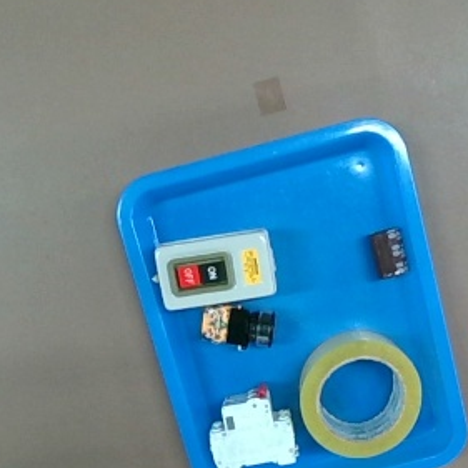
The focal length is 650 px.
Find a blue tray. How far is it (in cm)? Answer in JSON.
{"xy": [325, 187], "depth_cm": 59.8}
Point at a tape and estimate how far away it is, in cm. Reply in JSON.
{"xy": [350, 440], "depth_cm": 59.8}
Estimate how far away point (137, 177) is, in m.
0.593
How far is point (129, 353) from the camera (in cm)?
62.3
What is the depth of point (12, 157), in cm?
58.7
